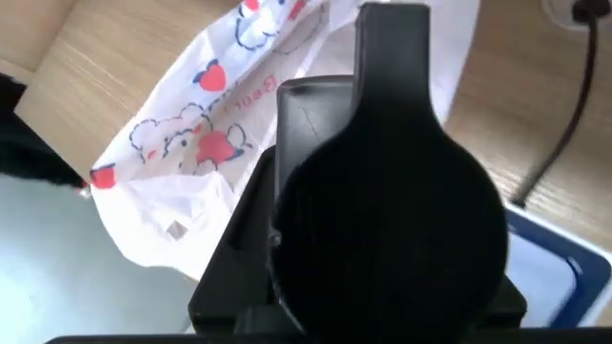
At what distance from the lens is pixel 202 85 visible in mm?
291

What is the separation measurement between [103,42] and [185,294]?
978 millimetres

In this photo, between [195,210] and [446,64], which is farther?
[195,210]

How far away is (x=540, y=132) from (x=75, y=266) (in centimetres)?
169.8

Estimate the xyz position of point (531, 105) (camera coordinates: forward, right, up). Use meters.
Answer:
(0.246, 0.177, 0.051)

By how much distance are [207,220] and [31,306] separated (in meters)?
1.707

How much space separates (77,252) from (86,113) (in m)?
1.270

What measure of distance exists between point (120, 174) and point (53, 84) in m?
0.300

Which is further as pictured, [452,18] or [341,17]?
[341,17]

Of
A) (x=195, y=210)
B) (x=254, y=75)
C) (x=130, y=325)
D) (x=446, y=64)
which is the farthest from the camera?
(x=130, y=325)

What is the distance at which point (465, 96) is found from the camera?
26.3cm

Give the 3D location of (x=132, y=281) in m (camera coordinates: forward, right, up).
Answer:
(1.241, -0.703, -0.447)

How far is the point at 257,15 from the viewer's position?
0.291 m

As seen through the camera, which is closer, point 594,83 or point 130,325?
point 594,83

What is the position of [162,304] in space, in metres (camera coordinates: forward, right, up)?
(1.179, -0.554, -0.512)

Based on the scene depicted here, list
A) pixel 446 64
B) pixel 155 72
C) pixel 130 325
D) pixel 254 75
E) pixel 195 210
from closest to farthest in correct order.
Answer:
pixel 446 64, pixel 195 210, pixel 254 75, pixel 155 72, pixel 130 325

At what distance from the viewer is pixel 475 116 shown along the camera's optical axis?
258 millimetres

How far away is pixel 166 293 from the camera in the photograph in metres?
1.181

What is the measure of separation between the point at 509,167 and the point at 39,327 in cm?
186.6

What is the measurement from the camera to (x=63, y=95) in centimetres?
43.8

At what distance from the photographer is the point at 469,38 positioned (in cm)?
21.2

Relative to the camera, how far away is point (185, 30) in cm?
38.2

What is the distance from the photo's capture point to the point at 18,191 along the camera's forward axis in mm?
1568
